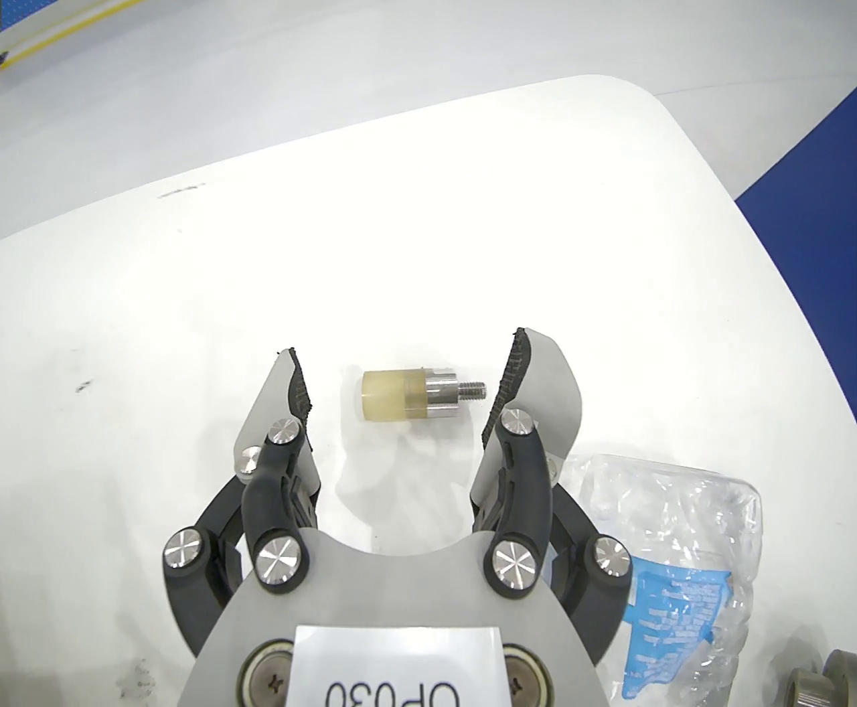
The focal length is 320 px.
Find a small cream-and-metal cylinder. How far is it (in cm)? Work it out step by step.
Location: (401, 398)
Endpoints: (361, 397), (486, 391)
Apparent span = sqrt((486 - 361)**2 + (397 - 391)**2) = 125 px
Physical span ~ 6.2 cm
Distance = focal length * physical span / apparent span = 320 * 6.2 / 125 = 15.9 cm
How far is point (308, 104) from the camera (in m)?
1.137
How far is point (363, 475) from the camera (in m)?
0.164
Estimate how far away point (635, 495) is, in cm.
10.0
